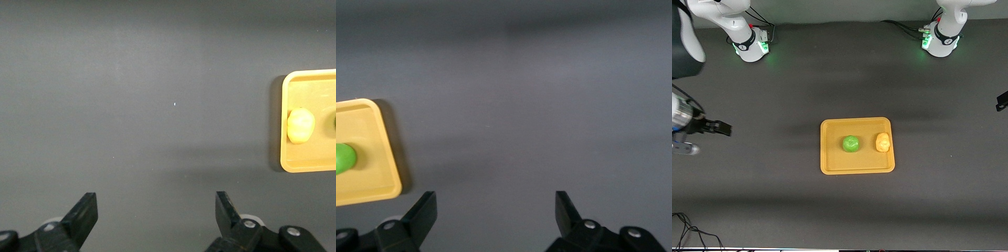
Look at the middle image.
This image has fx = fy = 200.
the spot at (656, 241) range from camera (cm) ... 9.0
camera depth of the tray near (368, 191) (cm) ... 55.3
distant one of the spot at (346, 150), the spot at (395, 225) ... spot at (346, 150)
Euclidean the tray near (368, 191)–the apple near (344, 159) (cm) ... 12.0
